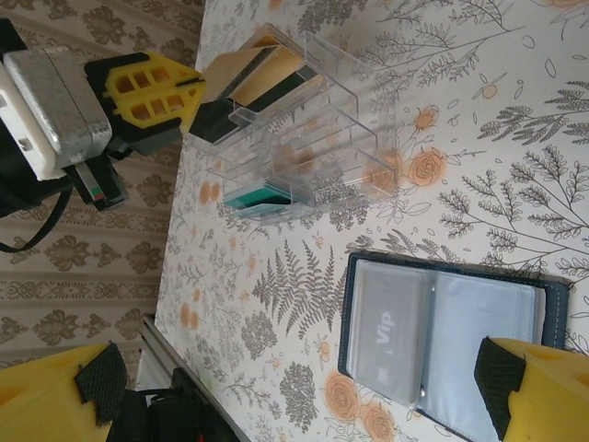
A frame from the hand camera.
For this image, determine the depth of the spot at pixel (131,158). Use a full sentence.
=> In camera coordinates, the spot at pixel (131,158) has a depth of 70.7 centimeters.
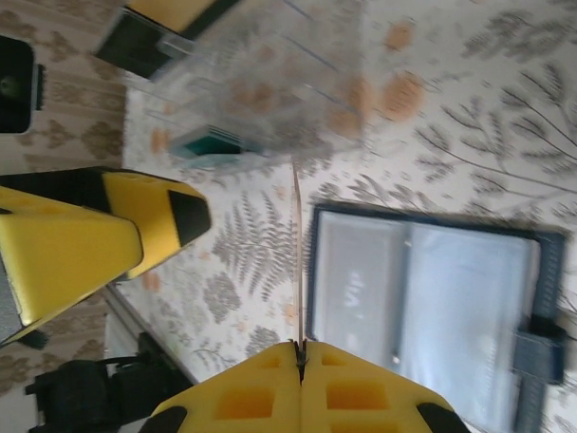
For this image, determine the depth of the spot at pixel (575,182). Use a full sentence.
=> In camera coordinates, the spot at pixel (575,182) has a depth of 15.8 centimeters.
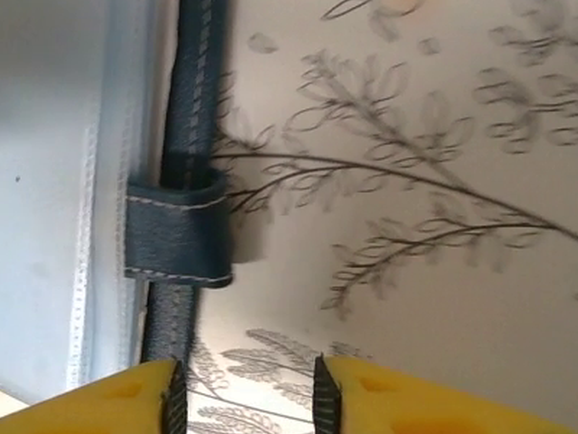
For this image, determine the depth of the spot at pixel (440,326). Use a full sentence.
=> In camera coordinates, the spot at pixel (440,326) has a depth of 11.3 centimeters.
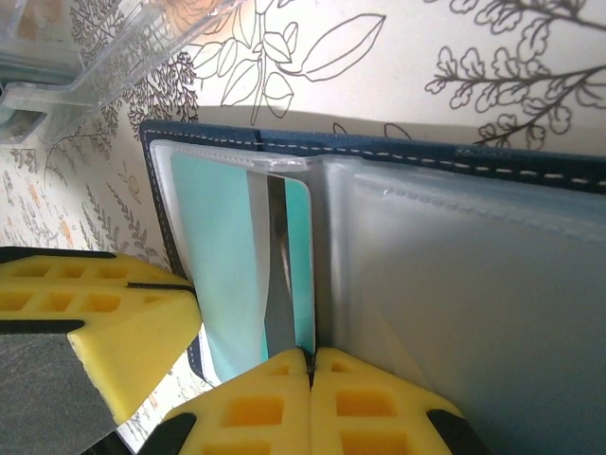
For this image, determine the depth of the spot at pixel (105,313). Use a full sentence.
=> In camera coordinates, the spot at pixel (105,313) has a depth of 10.7 centimeters.
